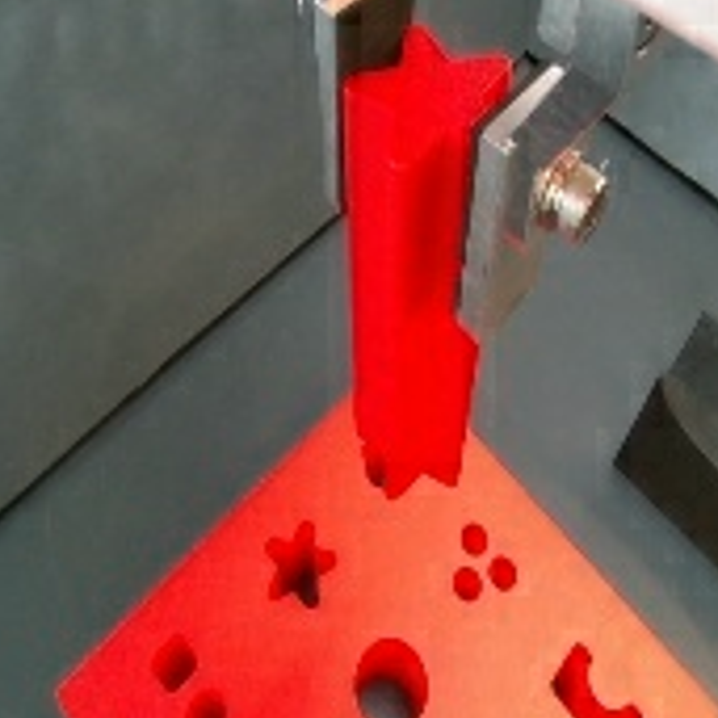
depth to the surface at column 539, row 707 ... 31.2 cm
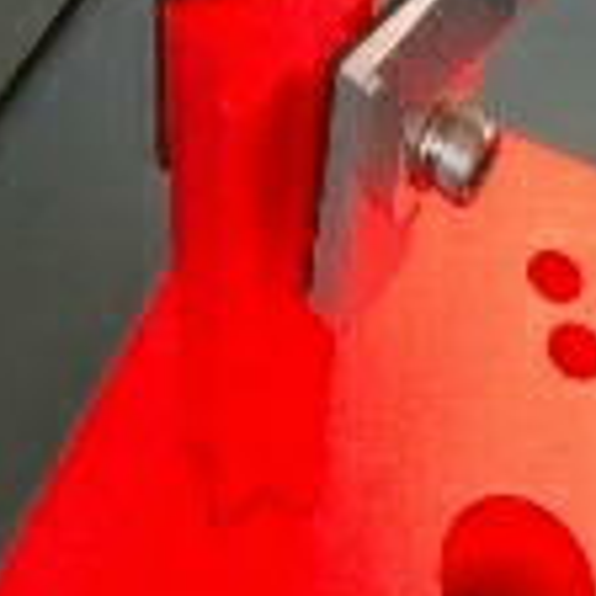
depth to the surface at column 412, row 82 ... 11.2 cm
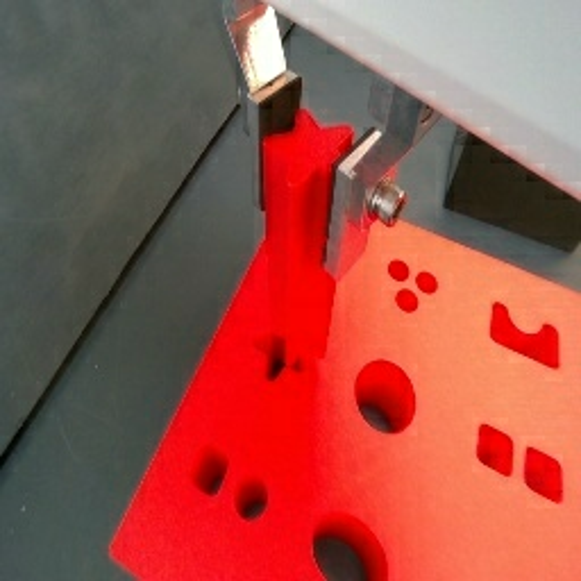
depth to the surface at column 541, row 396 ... 20.8 cm
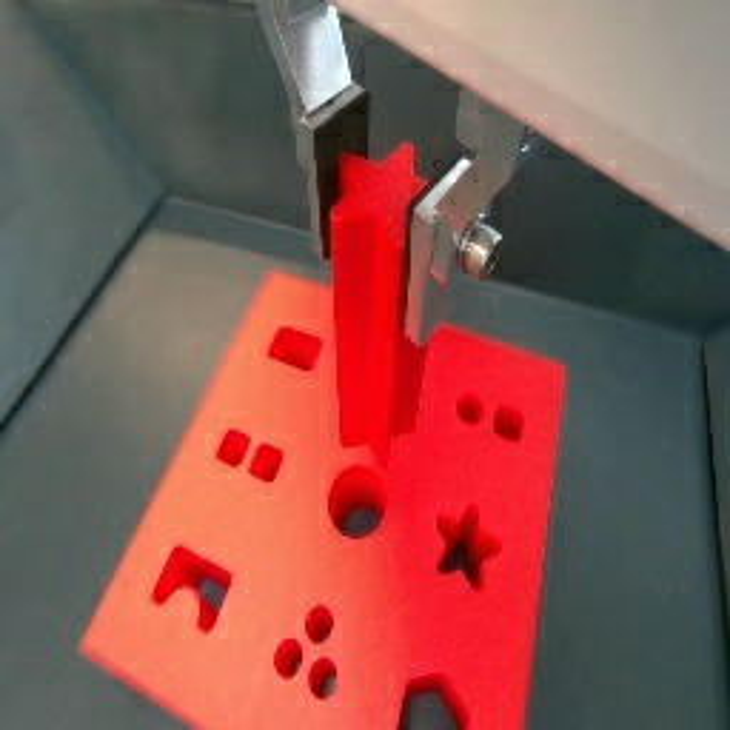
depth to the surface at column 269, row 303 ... 34.4 cm
